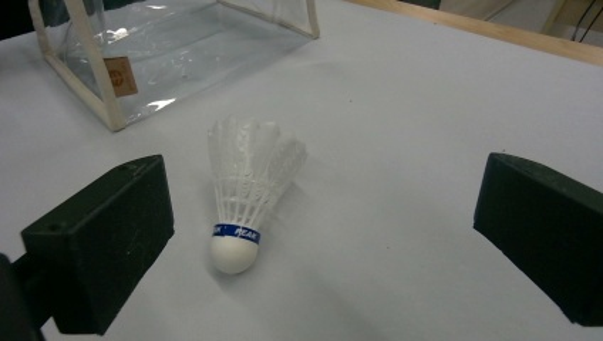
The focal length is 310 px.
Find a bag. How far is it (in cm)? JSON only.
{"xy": [137, 53], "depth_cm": 36.6}
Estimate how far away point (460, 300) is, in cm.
15.7
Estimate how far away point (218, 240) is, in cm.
16.0
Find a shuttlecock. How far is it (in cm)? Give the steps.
Position in the image: (258, 155)
Edge pixels: (258, 122), (258, 247)
Span in the image = 247 - 122 = 125 px
Actual span: about 6.9 cm
Depth = focal length * actual span / span in the image = 310 * 6.9 / 125 = 17.1 cm
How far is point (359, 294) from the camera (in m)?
0.161
